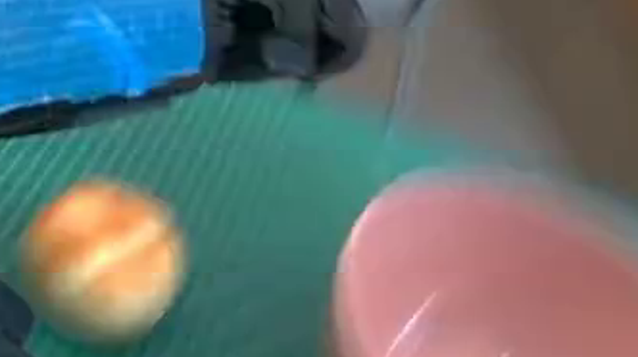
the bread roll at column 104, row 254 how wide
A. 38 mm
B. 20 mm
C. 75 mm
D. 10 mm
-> C. 75 mm
